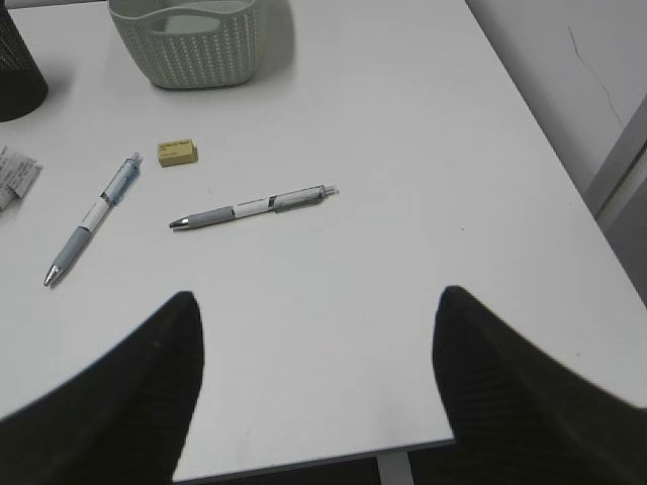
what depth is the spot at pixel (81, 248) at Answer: 40.7 centimetres
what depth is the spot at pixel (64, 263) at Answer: 39.1 centimetres
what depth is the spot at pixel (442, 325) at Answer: 11.4 centimetres
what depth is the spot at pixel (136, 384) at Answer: 8.2 centimetres
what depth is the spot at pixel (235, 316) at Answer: 36.9 centimetres
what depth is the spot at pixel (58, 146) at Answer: 48.2 centimetres
